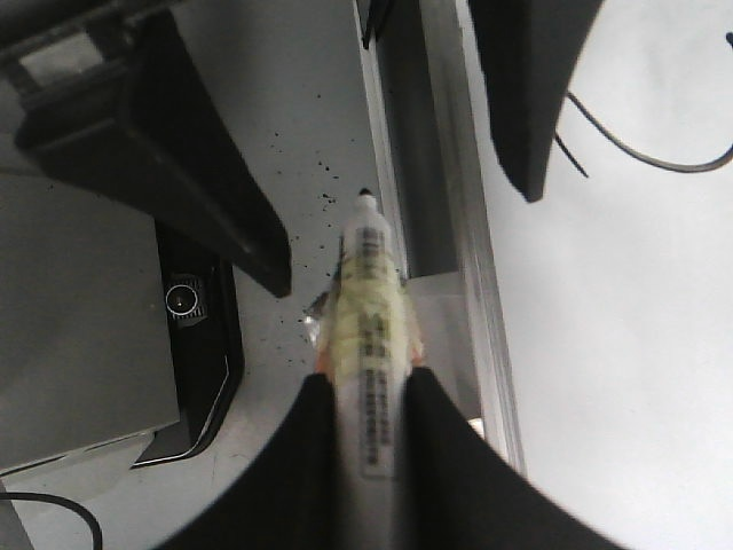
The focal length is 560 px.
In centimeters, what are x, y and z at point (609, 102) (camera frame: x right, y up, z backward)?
(9.7, 6.5, -22.9)

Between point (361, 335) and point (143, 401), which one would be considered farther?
point (143, 401)

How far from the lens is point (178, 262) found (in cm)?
94.9

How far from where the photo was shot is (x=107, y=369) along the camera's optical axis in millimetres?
694

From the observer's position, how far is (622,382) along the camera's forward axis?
0.23 m

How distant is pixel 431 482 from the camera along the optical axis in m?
0.08

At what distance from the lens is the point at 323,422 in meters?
0.09

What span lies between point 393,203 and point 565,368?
17.65 inches

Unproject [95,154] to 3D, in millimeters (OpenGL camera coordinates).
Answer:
(-47, 19, -97)

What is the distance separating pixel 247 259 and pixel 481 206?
0.18 meters

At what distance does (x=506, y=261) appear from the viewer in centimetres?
27.2

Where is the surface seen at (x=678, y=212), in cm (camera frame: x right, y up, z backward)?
(11.5, 1.9, -21.1)

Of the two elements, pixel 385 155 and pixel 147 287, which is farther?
pixel 147 287

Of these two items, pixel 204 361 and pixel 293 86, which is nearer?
pixel 204 361

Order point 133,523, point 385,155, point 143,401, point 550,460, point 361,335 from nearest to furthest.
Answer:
point 361,335
point 550,460
point 385,155
point 143,401
point 133,523

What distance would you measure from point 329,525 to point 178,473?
1.10m

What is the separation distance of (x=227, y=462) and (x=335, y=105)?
0.73m

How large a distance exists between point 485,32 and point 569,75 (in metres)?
0.02

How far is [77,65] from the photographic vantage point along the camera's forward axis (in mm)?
96

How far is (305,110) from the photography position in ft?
3.74

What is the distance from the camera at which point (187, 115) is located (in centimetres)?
11.7

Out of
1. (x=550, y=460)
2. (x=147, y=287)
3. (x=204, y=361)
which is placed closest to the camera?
(x=550, y=460)
